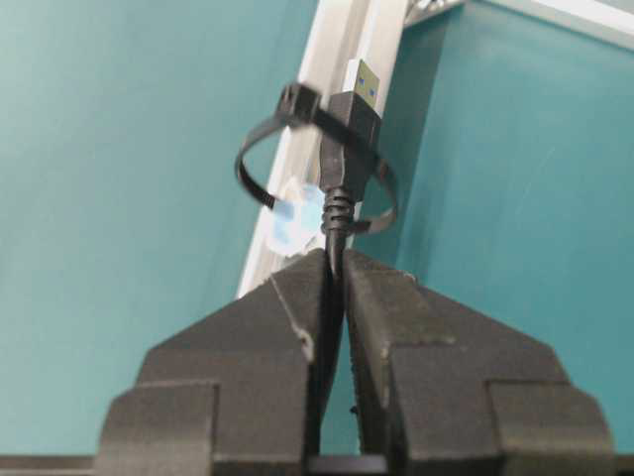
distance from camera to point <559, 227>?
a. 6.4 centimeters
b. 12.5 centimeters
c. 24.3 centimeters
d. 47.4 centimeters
c
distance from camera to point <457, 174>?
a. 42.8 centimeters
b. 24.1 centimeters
b
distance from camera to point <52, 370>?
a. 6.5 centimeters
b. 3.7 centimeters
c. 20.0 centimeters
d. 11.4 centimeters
c
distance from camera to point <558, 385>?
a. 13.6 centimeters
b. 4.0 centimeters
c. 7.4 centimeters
c
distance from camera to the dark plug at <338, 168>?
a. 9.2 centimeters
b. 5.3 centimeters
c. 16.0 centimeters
c
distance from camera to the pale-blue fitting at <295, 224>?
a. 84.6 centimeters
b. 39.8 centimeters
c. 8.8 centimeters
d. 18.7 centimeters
d
